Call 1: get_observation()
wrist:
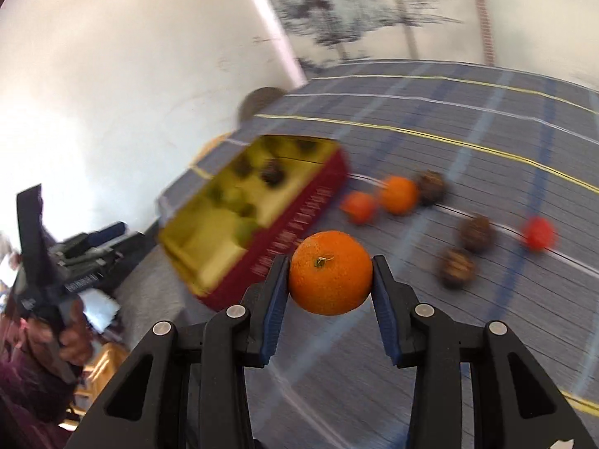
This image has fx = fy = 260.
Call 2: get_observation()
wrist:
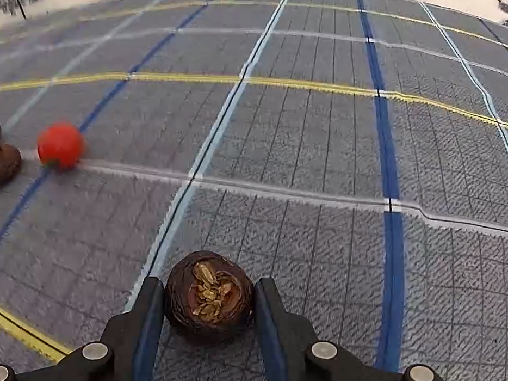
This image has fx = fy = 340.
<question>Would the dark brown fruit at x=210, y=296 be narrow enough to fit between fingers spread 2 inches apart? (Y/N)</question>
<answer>Y</answer>
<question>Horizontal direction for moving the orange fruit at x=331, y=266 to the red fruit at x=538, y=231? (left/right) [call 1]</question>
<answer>right</answer>
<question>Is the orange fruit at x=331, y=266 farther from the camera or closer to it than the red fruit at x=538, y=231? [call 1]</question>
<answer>closer</answer>
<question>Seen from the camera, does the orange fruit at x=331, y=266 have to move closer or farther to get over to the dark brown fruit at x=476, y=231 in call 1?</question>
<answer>farther</answer>
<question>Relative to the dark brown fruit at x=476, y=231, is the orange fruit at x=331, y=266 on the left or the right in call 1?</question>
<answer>left</answer>
